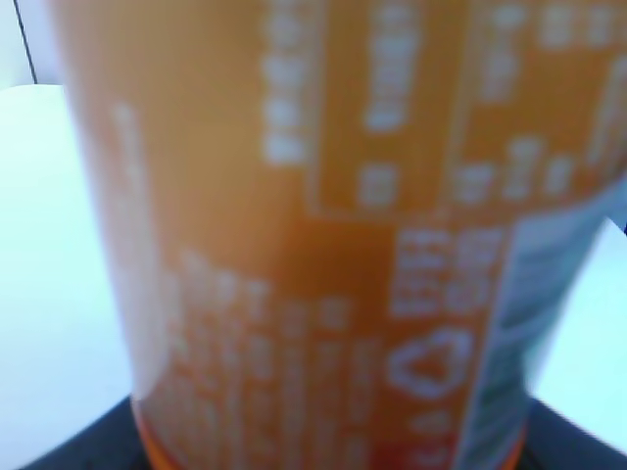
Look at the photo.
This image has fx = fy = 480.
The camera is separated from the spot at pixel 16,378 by 0.202 metres.
